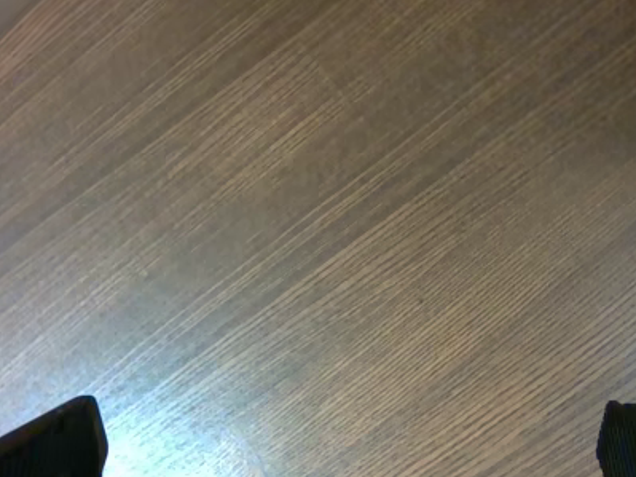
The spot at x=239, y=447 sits 303 millimeters from the camera.
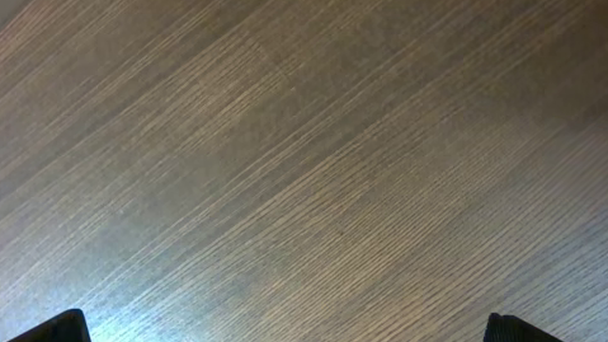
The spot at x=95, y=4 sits 321 millimeters from the camera.
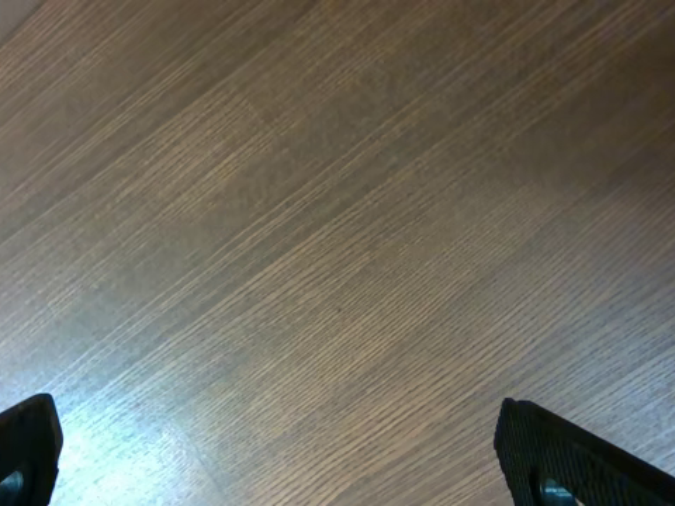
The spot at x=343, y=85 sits 291 millimeters from the camera.
